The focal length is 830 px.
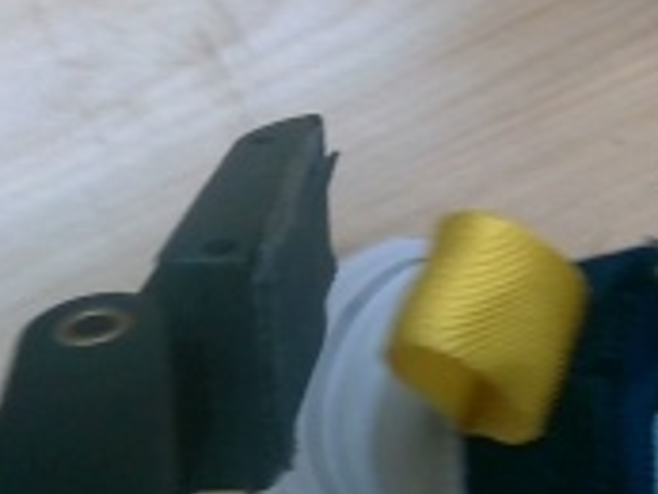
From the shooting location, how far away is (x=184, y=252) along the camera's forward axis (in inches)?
3.21

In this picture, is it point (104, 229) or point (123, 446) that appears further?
point (104, 229)

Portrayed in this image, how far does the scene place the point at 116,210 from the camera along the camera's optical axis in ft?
0.662

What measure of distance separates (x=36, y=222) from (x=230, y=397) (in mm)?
130

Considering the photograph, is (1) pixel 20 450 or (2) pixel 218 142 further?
(2) pixel 218 142

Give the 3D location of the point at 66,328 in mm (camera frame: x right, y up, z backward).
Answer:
(-23, -7, -79)

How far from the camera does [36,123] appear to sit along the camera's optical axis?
0.670ft

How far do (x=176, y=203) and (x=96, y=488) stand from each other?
0.479ft

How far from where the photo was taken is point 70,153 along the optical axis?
8.01 inches

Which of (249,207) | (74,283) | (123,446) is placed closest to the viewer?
(123,446)

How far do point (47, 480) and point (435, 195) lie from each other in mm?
158

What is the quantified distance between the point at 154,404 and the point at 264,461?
2.1 cm

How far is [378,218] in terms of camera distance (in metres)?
0.208

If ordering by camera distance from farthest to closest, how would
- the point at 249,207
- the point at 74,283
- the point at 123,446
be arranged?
the point at 74,283 > the point at 249,207 > the point at 123,446

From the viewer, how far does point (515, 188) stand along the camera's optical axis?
0.701ft

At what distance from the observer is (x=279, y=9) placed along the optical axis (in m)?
0.217

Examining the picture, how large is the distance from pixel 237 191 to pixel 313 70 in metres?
0.128

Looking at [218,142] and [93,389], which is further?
[218,142]

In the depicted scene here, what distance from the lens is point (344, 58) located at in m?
0.216

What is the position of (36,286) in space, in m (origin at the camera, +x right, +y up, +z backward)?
(-0.064, -0.008, -0.197)

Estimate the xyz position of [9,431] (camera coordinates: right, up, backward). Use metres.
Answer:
(-0.024, -0.014, -0.068)

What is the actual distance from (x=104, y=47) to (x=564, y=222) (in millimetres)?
124

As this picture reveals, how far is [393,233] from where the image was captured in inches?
8.18
